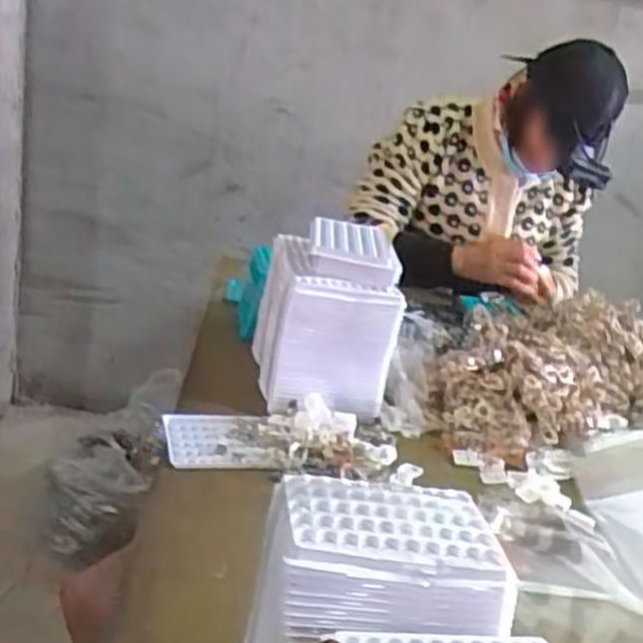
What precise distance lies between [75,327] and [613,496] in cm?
156.6

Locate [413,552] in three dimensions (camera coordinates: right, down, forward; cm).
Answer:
(4.9, 12.4, 41.6)

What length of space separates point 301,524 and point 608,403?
65.8cm

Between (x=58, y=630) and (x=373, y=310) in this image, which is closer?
(x=373, y=310)

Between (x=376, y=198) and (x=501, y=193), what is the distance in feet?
0.764

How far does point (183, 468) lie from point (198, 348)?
0.378m

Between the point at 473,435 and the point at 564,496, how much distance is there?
0.394ft

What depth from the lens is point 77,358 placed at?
205.9cm

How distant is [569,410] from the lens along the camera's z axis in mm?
912

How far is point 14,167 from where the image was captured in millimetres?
1823

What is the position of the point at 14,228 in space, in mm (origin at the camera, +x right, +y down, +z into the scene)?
(-749, -226, 1890)

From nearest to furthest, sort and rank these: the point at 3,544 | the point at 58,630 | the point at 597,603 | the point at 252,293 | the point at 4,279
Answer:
the point at 597,603 < the point at 252,293 < the point at 58,630 < the point at 3,544 < the point at 4,279

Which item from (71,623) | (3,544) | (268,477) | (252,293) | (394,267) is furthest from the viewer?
(3,544)

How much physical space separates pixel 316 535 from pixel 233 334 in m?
0.690

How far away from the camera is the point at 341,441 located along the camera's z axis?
793 millimetres

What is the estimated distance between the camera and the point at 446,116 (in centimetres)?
141.4

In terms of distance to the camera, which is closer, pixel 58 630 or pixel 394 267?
pixel 394 267

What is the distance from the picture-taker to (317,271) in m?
0.837

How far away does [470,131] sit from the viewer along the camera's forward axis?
1.429 m

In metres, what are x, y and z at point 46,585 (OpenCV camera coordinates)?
(-0.539, 0.518, 1.520)

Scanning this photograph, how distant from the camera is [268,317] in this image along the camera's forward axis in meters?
0.928

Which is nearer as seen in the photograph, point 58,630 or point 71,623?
point 71,623

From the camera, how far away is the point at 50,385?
2.082 meters
